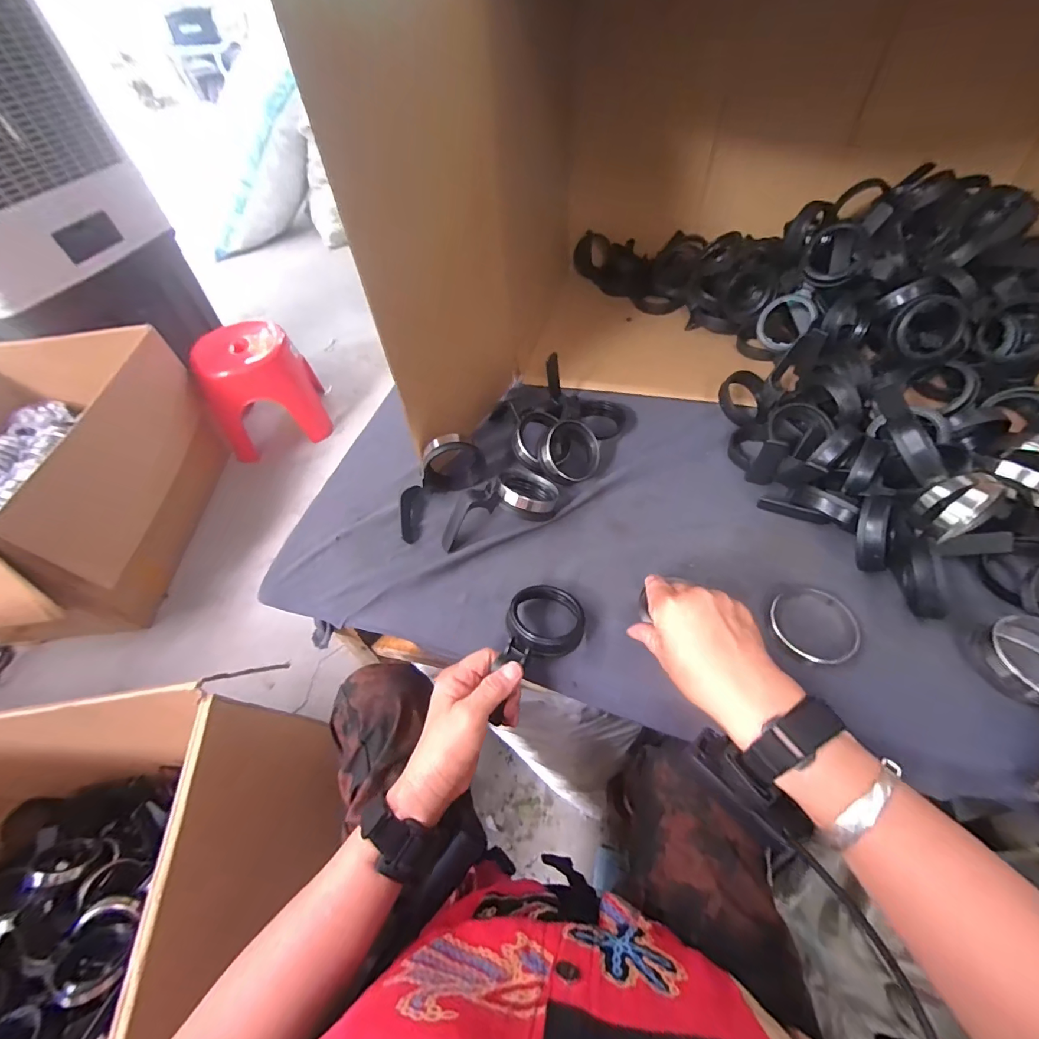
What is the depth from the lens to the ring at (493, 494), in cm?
48.9
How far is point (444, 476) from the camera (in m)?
0.48
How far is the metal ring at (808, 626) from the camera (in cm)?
39.6
